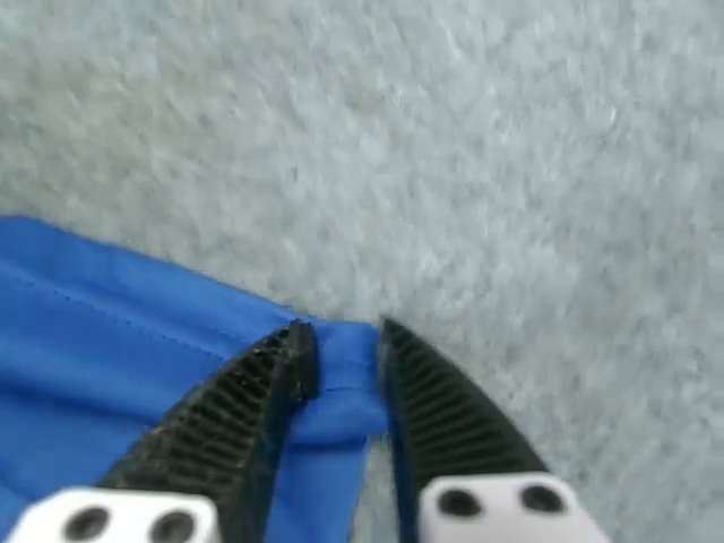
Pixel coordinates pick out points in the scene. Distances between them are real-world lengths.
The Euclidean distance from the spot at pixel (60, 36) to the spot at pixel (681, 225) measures 17 centimeters.
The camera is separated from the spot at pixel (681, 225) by 14 centimeters.
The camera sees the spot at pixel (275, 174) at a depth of 14 centimeters.
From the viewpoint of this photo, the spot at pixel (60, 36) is 13 centimeters away.
